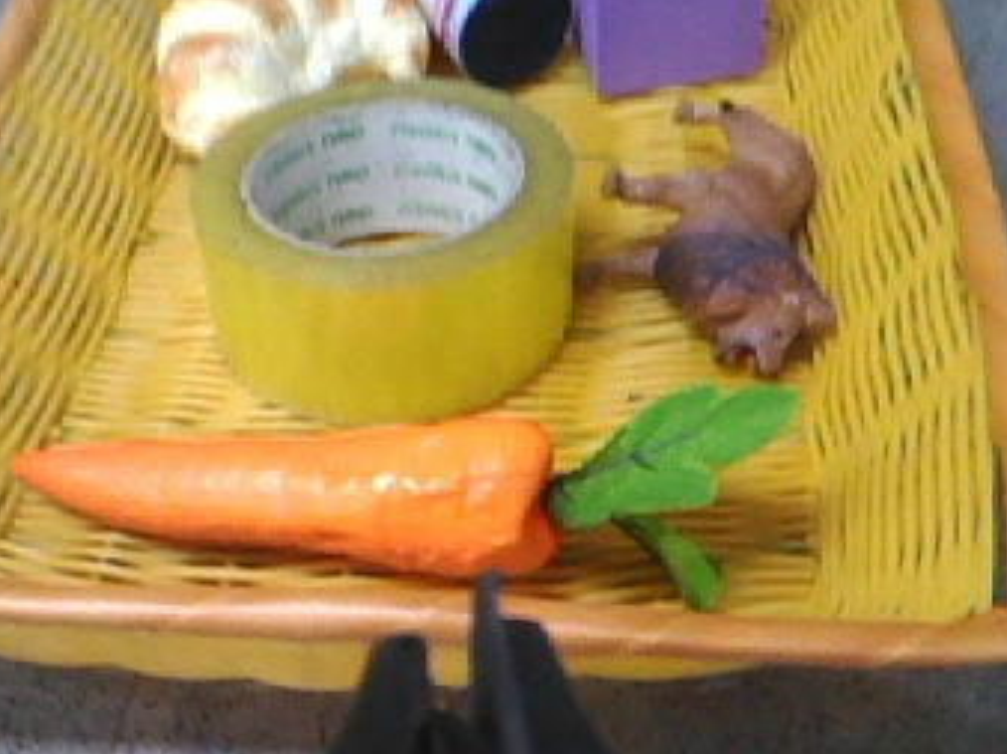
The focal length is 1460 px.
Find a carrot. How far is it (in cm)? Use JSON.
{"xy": [439, 496], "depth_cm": 33.9}
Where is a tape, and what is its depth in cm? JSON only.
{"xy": [421, 293], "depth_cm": 38.0}
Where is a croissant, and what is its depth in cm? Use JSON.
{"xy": [254, 40], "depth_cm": 48.9}
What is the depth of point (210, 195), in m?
0.414
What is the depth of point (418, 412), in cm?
40.3
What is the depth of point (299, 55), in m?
0.502
